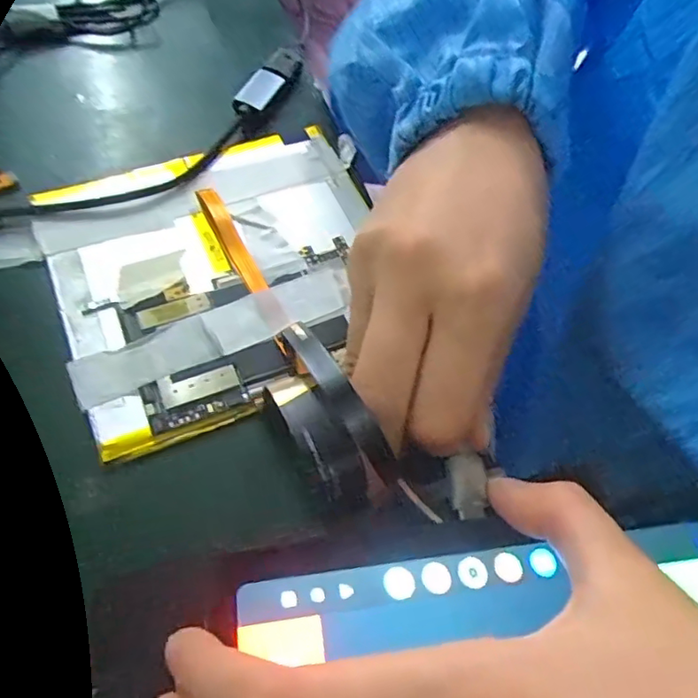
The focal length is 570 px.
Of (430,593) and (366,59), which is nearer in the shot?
(430,593)

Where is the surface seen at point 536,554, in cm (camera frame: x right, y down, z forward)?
(5.1, 5.7, 15.8)

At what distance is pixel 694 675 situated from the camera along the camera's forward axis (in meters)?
0.11

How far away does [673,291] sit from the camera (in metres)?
0.18

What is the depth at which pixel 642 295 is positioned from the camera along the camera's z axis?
7.58 inches

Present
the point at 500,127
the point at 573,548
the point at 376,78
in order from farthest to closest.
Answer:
the point at 376,78 → the point at 500,127 → the point at 573,548

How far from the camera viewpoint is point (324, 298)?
219mm

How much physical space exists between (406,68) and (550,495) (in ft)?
0.50

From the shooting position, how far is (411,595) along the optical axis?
150 mm

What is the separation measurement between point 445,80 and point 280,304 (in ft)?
0.32

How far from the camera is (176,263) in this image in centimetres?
22.6

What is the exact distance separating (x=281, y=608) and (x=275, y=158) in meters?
0.19

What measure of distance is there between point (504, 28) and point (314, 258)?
10.3cm

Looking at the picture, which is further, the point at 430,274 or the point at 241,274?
the point at 241,274

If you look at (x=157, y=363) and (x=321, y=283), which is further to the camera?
(x=321, y=283)

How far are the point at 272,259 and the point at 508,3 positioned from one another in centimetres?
12.0

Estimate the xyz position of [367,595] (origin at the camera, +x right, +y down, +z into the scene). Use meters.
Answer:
(0.005, 0.064, 0.150)

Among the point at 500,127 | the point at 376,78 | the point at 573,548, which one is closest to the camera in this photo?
the point at 573,548

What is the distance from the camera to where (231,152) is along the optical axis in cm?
25.7

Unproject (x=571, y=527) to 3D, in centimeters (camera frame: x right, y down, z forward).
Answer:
(5.6, 4.5, 14.4)

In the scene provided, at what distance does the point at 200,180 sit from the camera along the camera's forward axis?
0.808 ft

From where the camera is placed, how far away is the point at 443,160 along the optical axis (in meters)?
0.19

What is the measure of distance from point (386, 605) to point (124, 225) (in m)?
0.18
